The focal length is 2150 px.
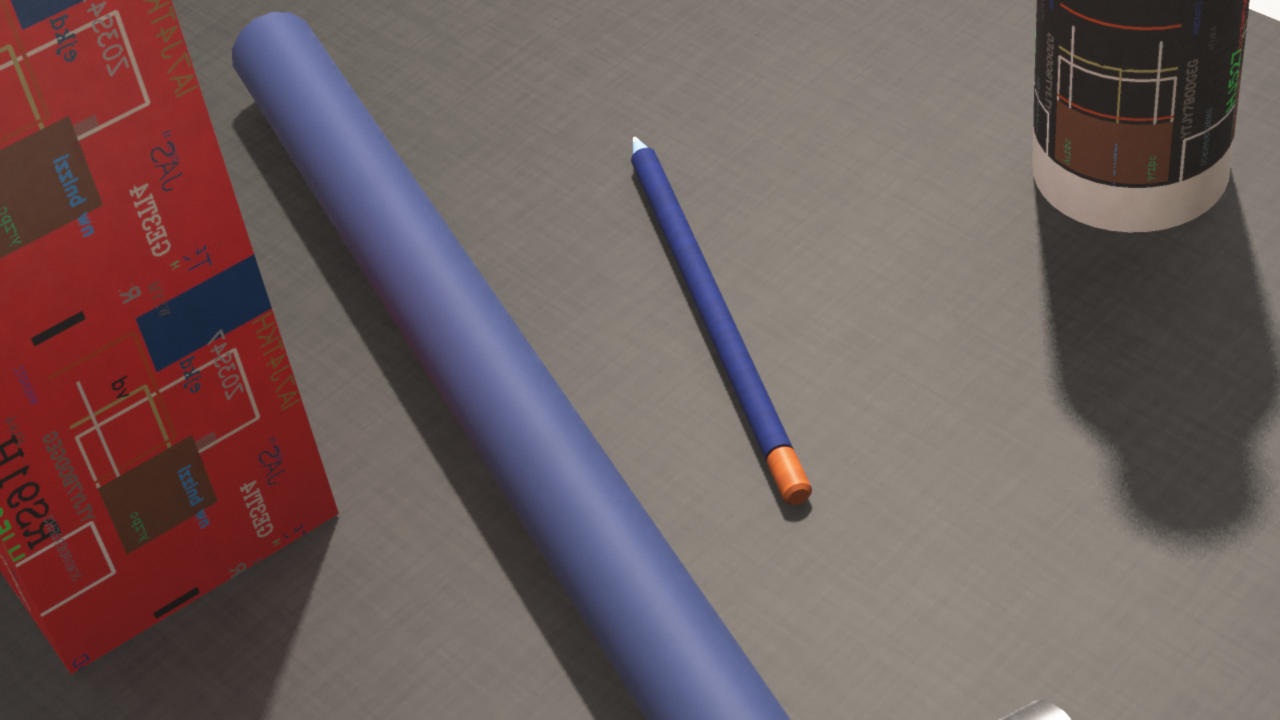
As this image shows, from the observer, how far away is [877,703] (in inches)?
17.82

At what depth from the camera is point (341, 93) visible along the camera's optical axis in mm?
579

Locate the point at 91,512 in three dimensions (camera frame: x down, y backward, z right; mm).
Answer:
(32, -457, -117)

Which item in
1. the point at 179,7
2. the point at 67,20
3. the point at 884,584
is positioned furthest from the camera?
the point at 179,7

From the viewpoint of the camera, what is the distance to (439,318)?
513 mm

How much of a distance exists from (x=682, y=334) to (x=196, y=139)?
155mm

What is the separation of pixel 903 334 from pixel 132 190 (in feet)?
0.65

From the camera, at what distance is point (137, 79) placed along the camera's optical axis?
40.4 centimetres

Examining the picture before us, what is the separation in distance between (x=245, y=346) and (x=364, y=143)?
11.7 centimetres

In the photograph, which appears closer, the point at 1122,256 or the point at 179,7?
the point at 1122,256

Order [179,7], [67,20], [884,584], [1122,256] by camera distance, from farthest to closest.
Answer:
1. [179,7]
2. [1122,256]
3. [884,584]
4. [67,20]

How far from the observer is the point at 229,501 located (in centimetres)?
48.1

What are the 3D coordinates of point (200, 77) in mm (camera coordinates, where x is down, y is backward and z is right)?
(-83, -631, -129)

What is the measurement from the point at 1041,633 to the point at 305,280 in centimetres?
21.8

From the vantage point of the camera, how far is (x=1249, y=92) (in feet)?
1.89

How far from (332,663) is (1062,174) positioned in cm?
21.9

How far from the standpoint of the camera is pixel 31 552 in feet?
1.49

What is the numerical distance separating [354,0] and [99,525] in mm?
239

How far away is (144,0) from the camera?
0.40 meters

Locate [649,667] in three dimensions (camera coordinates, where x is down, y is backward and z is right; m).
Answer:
(0.063, -0.438, 0.002)

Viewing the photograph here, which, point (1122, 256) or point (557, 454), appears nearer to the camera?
point (557, 454)

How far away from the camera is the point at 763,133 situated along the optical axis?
585 millimetres

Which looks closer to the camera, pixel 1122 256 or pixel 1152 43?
pixel 1152 43
